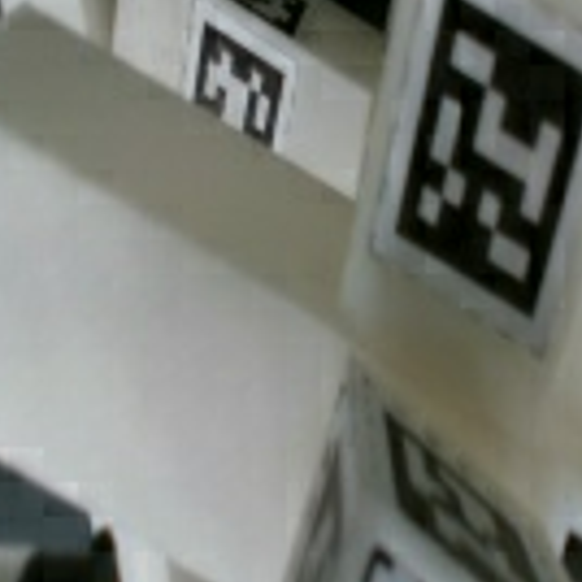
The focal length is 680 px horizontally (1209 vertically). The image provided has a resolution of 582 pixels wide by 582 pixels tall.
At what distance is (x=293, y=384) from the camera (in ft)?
0.332

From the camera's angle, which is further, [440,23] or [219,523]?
[219,523]

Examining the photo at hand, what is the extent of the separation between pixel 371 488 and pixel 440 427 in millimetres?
32

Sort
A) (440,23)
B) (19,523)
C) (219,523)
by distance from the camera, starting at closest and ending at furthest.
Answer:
(440,23) < (219,523) < (19,523)

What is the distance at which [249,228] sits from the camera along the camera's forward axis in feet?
0.350

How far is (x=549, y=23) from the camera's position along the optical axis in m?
0.083

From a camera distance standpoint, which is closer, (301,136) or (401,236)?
(401,236)

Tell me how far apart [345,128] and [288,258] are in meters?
0.067

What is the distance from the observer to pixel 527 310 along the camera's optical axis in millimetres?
93

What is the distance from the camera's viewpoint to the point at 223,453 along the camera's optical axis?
0.105m

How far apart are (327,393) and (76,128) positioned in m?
0.044

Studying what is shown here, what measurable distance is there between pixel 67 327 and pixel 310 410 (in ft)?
0.121

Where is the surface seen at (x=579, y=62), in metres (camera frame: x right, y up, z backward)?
(0.037, 0.016, -0.084)

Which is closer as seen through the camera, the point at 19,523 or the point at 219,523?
the point at 219,523

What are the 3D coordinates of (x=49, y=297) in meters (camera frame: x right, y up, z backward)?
(-0.035, 0.000, -0.106)

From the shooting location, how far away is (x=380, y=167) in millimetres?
92

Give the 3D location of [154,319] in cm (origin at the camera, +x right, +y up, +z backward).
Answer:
(-2.0, -0.2, -10.3)

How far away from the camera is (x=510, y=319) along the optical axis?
0.309 feet

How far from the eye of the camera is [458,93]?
88mm

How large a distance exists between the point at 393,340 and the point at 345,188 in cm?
7.4

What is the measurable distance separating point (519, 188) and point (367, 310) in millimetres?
23

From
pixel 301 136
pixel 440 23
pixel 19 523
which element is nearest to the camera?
pixel 440 23

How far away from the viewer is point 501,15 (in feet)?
0.277
